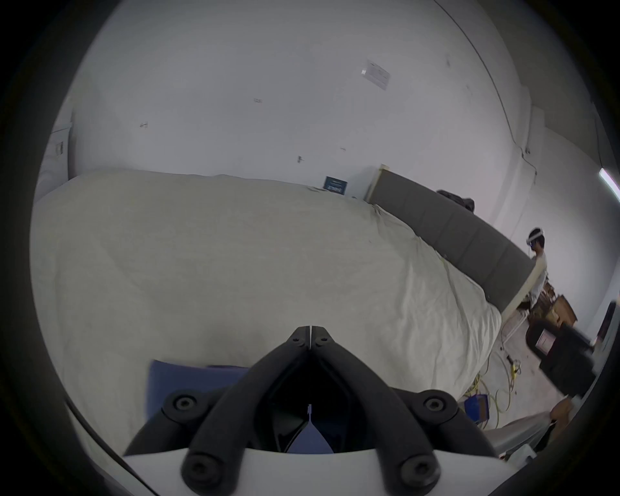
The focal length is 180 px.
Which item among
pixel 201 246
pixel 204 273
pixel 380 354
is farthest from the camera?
pixel 201 246

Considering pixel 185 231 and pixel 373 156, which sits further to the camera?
pixel 373 156

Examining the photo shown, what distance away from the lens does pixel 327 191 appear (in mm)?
1128

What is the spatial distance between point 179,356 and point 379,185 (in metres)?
1.342

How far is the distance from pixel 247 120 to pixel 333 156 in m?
0.587

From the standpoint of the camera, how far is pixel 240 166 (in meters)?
0.936

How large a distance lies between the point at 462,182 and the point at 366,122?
179.6cm

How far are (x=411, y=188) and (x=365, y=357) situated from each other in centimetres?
100.8

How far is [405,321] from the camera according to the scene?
372 millimetres

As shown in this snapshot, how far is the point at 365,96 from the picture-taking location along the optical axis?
0.904 metres

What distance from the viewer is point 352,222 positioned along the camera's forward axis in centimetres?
78.4

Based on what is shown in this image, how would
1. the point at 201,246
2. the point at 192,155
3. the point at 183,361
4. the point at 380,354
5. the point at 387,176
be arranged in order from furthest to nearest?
the point at 387,176 → the point at 192,155 → the point at 201,246 → the point at 380,354 → the point at 183,361

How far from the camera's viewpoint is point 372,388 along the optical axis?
52 millimetres

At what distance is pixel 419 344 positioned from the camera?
319mm

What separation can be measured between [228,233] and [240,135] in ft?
2.399

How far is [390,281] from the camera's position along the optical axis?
0.493 m

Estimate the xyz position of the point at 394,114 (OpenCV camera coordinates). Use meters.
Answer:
(0.625, -0.996, 1.032)

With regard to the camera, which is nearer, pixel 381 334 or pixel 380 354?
pixel 380 354

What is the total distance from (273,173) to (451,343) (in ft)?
3.774

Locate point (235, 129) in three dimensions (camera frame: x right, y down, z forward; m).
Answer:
(-0.407, -0.648, 0.806)

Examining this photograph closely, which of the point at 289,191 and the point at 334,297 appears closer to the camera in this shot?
the point at 334,297

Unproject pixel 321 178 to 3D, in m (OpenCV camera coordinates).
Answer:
(0.073, -0.468, 1.166)

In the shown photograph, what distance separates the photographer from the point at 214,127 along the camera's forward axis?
29.74 inches
